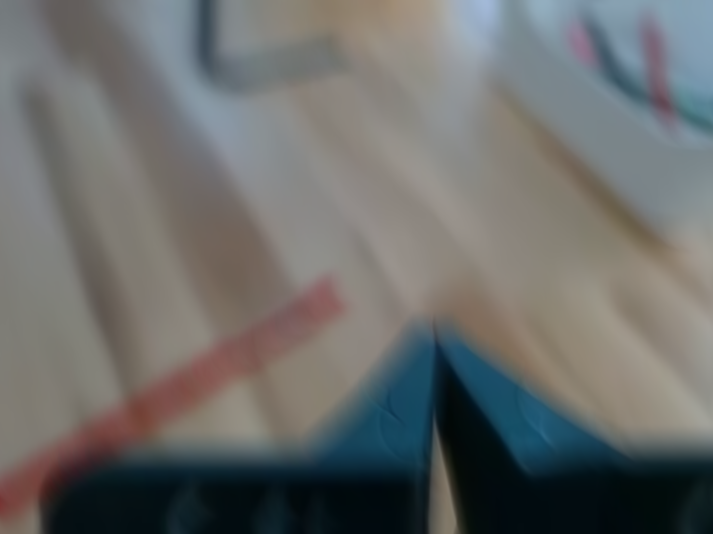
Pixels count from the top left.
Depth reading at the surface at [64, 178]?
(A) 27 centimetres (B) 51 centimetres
A
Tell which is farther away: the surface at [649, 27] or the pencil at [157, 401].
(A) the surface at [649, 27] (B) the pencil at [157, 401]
A
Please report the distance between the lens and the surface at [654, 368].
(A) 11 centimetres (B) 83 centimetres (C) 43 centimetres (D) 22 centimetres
D
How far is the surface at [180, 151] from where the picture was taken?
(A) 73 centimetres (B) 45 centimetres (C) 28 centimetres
C
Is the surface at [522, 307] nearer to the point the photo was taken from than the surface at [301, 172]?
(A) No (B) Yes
B
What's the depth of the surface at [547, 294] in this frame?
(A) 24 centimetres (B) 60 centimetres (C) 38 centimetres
A
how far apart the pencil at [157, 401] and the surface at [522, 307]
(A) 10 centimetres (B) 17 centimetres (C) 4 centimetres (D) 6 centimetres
B
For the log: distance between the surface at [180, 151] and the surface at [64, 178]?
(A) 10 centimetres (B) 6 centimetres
B
